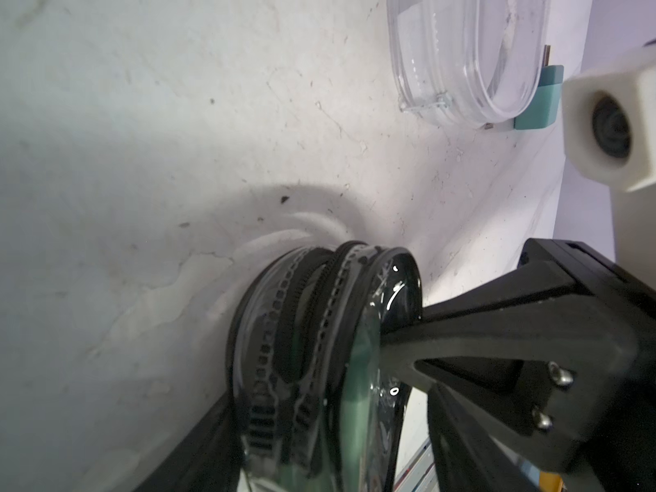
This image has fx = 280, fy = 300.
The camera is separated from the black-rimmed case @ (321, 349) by 3 inches.
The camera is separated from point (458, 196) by 8 inches.
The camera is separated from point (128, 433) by 3 inches.
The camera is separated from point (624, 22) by 16 inches.
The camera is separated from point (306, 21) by 4 inches.
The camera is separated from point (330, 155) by 4 inches.
